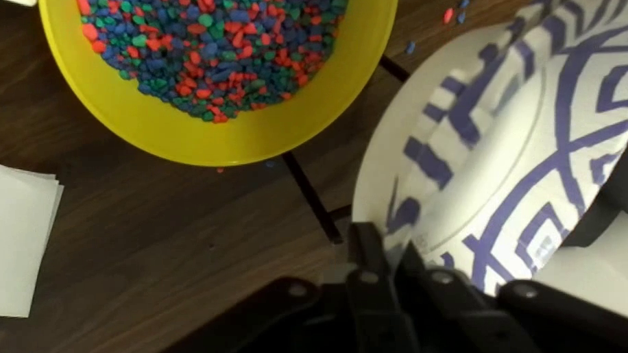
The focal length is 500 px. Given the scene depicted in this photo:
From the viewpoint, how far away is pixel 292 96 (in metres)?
0.32

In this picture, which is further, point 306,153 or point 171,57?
point 306,153

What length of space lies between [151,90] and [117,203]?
0.11 meters

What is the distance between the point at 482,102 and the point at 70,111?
25.9cm

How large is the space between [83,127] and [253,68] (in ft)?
0.38

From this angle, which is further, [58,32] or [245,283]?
[245,283]

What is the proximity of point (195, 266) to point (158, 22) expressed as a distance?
21.9 cm

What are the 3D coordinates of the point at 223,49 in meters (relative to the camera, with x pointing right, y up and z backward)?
(-0.051, 0.071, -0.280)

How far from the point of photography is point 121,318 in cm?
41.5

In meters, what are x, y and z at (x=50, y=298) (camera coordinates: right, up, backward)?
(-0.205, -0.095, -0.375)

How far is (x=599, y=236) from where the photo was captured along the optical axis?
1576mm

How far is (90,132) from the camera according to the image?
317 millimetres

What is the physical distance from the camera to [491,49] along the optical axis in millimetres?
139

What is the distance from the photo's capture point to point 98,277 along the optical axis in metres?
0.38

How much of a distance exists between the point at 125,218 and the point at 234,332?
0.947ft

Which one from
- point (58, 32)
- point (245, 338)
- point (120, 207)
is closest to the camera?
point (245, 338)

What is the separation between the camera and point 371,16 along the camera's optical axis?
289mm

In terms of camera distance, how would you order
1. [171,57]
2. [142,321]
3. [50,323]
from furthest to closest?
1. [142,321]
2. [50,323]
3. [171,57]

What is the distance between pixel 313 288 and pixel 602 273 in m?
1.61

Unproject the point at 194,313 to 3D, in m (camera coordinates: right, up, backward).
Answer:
(-0.109, -0.125, -0.447)

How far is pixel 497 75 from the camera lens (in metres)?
0.14

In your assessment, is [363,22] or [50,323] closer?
[363,22]

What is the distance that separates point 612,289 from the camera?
143.9 cm
